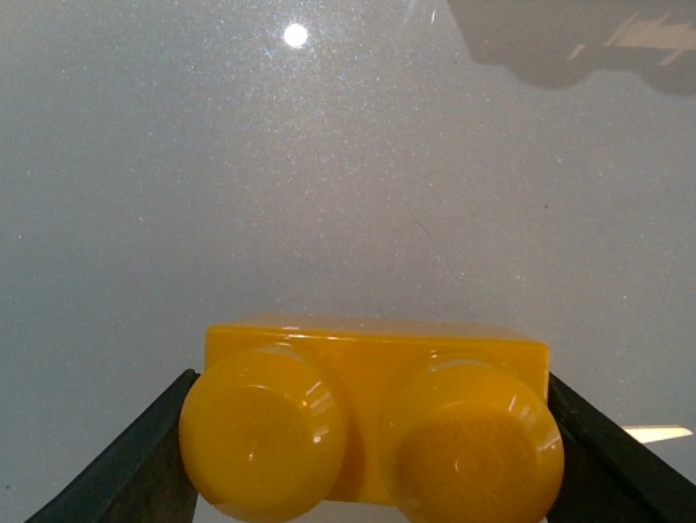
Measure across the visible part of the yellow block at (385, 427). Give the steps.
Actual size ≈ 5.5 cm
Endpoints: (182, 412), (559, 441)
Size in the image = √((559 - 182)² + (441 - 412)²) = 378 px
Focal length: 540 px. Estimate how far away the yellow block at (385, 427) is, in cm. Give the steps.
Depth = focal length · actual size / size in the image = 540 · 5.5 / 378 = 7.9 cm
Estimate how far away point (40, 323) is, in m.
0.146
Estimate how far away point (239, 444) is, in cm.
7.7
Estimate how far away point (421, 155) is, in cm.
13.7
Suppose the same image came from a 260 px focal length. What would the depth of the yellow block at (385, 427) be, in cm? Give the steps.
Depth = focal length · actual size / size in the image = 260 · 5.5 / 378 = 3.8 cm
